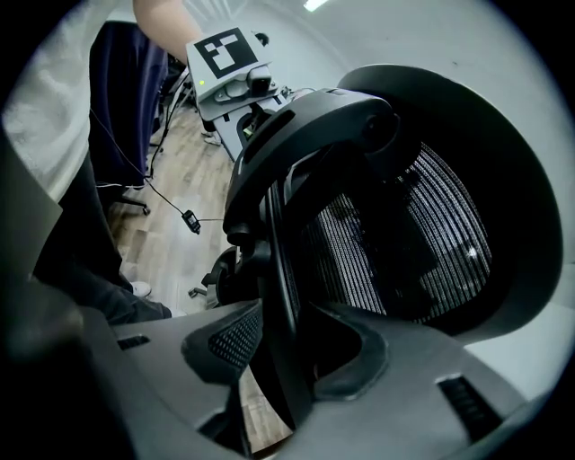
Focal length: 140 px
- What's the distance to the point at (207,249) from the camera position (mm)? Answer in a sentence.
- I'd estimate 996 mm.
- Which one is closer up, the point at (225,163) or the point at (195,188)? Answer in a sentence.
- The point at (195,188) is closer to the camera.
- Estimate the distance between the camera and the point at (180,130). (in mm) Tell me briefly.
- 1384 mm or so.
- Would the point at (195,131) be more than 4000 mm from the camera in this shot? True or false?
- False.
- Looking at this photo, what's the depth of the point at (190,306) (mm)? Answer in a sentence.
- The point at (190,306) sits about 717 mm away.
- How far into the scene is the point at (177,193), counting from the camera (mm)? Answer in a sentence.
- It's 1032 mm away.
- What distance separates the point at (225,163) from the point at (177,193) (mm)? Answer in a sentence.
- I get 864 mm.
